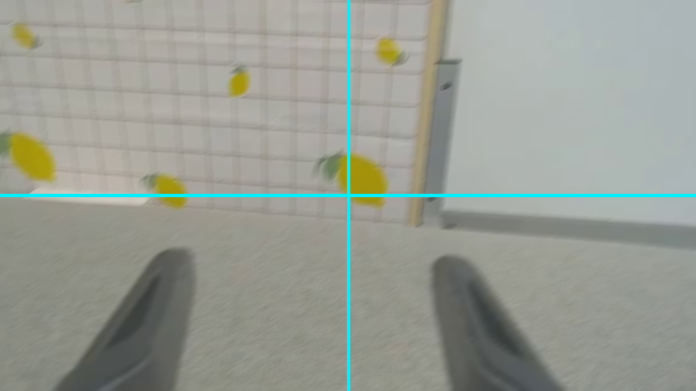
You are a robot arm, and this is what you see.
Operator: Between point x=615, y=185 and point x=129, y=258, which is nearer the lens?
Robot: Point x=129, y=258.
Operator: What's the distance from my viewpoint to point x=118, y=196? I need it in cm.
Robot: 102.9 centimeters.
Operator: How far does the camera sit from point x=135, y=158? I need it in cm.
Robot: 101.1 centimeters.
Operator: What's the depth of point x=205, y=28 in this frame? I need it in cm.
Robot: 91.8 centimeters.
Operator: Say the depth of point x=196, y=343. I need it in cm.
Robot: 32.5 centimeters.
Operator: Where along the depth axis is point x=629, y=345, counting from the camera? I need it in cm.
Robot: 35.6 centimeters.
